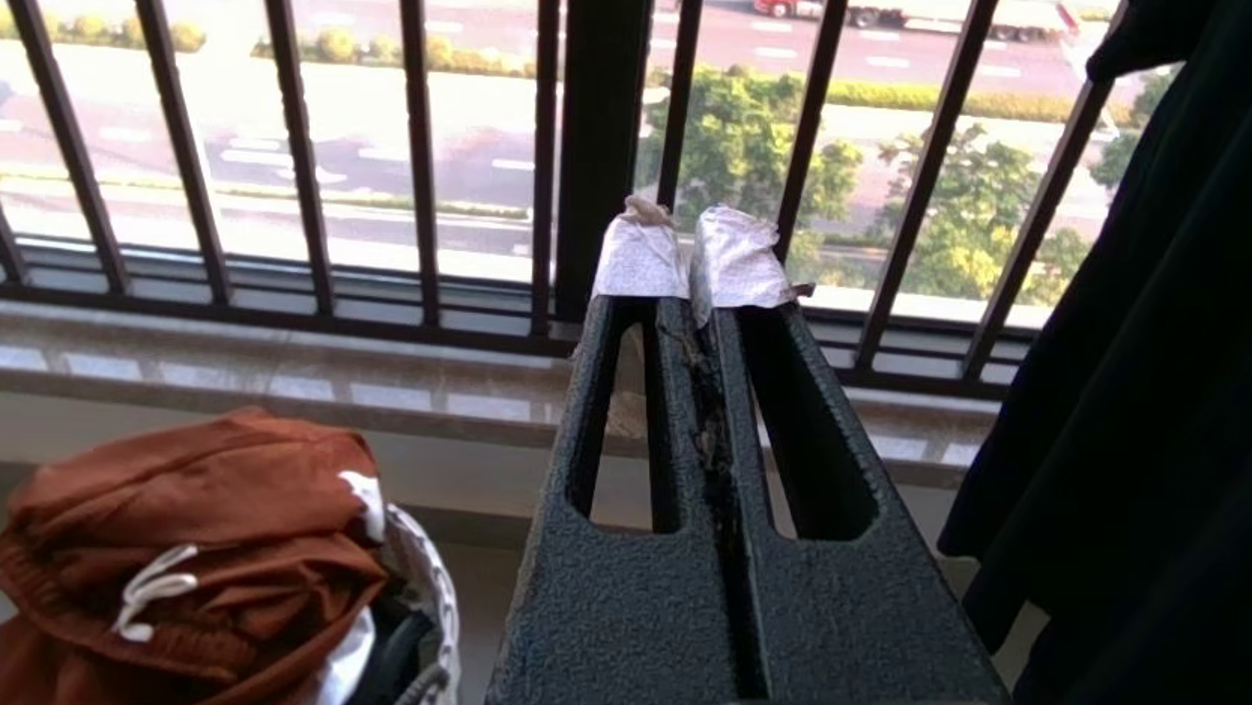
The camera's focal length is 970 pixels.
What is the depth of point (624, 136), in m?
0.967
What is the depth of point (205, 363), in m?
1.163
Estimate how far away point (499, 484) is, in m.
1.239
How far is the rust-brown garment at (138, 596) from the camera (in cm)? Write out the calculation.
Real span: about 27.0 cm
Endpoints: (9, 596), (374, 596)
Span in pixels = 374 - 9 = 365 px
Depth = focal length * real span / span in pixels = 970 * 27.0 / 365 = 71.8 cm
